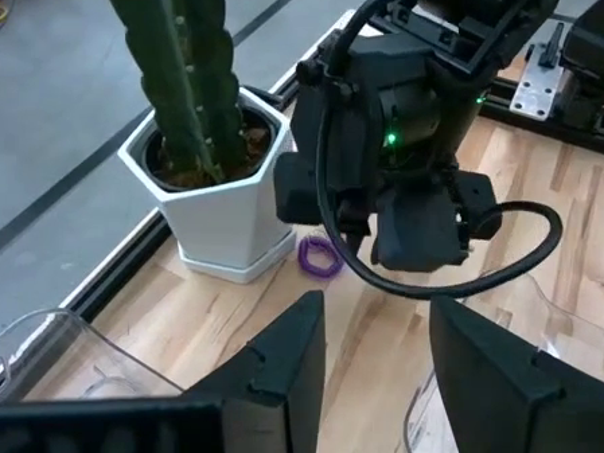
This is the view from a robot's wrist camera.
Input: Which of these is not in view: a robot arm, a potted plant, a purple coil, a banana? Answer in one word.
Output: Banana
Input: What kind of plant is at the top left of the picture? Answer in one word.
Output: Cactus
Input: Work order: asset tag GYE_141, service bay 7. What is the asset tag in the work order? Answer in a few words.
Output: GYE_141
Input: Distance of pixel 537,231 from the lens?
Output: Close to 46.3 centimetres.
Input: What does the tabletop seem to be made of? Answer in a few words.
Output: Light-coloured wood
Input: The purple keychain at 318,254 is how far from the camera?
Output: Approximately 46.4 centimetres.
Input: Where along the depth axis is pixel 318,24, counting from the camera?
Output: That's 240.0 centimetres.
